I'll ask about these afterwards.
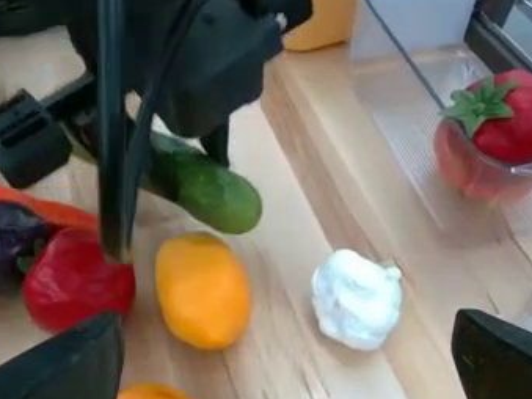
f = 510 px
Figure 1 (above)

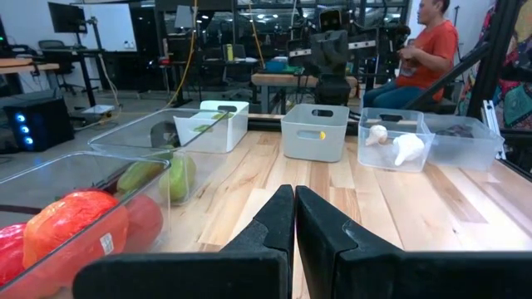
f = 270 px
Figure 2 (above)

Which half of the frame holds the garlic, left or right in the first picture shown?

right

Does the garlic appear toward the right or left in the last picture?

right

